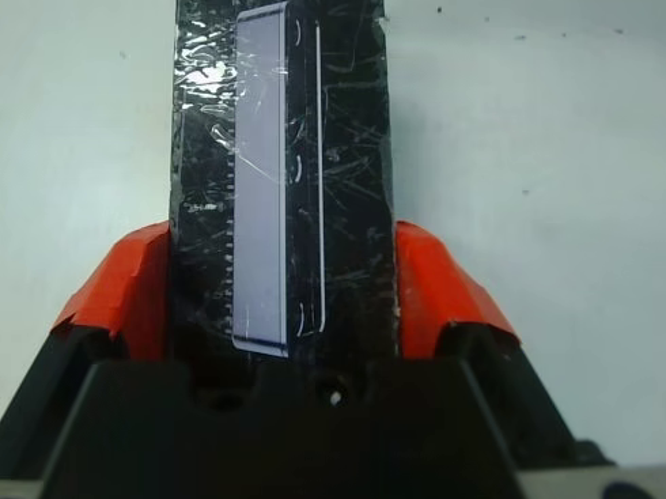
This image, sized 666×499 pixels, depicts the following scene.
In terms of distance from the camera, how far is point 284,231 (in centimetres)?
10.5

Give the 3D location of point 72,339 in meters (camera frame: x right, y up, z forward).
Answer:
(-0.048, -0.016, 0.069)

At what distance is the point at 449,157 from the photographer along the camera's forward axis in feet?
0.512

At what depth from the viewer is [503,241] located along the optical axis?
0.145m

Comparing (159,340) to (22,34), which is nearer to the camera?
(159,340)

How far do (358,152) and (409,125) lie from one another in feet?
0.197

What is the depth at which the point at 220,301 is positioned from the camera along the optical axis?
102 mm

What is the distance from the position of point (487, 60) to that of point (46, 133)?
176 millimetres

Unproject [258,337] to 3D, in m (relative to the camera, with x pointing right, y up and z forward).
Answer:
(-0.018, -0.022, 0.100)

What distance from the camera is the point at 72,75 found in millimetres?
163

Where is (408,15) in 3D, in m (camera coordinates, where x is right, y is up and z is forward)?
(0.031, 0.097, 0.181)

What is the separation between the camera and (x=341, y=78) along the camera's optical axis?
0.113 meters

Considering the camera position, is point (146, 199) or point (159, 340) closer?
point (159, 340)

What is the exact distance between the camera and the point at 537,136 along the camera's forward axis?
0.160 metres

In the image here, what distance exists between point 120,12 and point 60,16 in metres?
0.028

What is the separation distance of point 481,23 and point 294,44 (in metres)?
0.103

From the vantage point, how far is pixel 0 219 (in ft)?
0.455

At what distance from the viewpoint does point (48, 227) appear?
138 millimetres

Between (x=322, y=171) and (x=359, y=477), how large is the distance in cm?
7.7

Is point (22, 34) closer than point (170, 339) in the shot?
No

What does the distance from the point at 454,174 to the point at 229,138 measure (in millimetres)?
83
